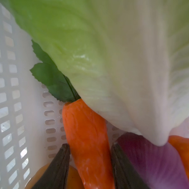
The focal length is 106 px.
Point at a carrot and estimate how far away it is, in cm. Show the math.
Pixel: (86, 139)
Edge pixels: (69, 147), (108, 142)
Apparent size = sqrt((108 - 69)^2 + (147 - 142)^2) = 39 px
True size: about 3.2 cm
Depth = focal length * true size / apparent size = 106 * 3.2 / 39 = 8.7 cm
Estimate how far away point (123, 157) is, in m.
0.074
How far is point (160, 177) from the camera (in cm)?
8.5
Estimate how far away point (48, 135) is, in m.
0.124
